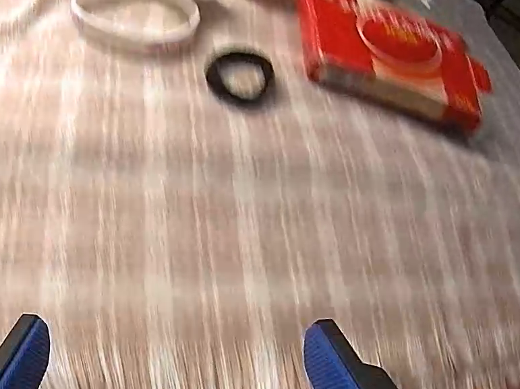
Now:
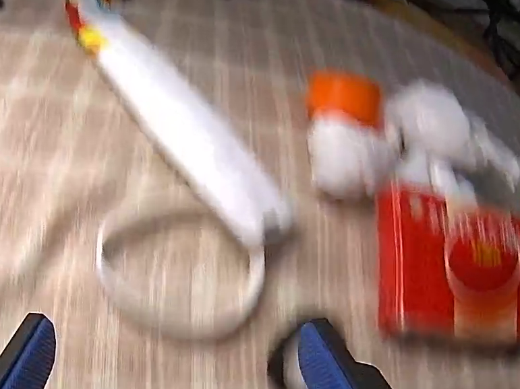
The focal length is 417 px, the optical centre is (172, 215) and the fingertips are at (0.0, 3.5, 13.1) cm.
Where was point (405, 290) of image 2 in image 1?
[321, 40]
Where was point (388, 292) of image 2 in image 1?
[306, 43]
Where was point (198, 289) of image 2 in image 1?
[148, 29]
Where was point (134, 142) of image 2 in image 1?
out of view
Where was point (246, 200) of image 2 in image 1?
out of view
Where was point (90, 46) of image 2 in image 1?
out of view
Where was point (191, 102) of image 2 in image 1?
out of view
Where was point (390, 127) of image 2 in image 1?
out of view
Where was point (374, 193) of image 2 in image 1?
out of view
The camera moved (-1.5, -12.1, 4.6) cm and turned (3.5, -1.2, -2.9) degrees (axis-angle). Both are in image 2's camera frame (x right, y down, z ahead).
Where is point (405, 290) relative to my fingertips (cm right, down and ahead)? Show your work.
Match in image 1: (321, 40)
Lens distortion: too large to triangulate
Depth ≈ 17.3 cm
Right of the camera ≈ 11.1 cm
Down from the camera ≈ 3.6 cm
Offset = (right, down, depth) − fingertips = (11.1, 3.6, 17.3) − (0.0, 3.5, 13.1) = (11.1, 0.1, 4.2) cm
Between the fingers? no
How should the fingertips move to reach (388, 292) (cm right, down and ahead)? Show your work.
Match in image 1: (306, 43)
Lens distortion: too large to triangulate
Depth ≈ 18.1 cm
Right of the camera ≈ 10.5 cm
Down from the camera ≈ 3.8 cm
Offset = (right, down, depth) − fingertips = (10.5, 3.8, 18.1) − (0.0, 3.5, 13.1) = (10.5, 0.3, 5.0) cm
Between the fingers? no
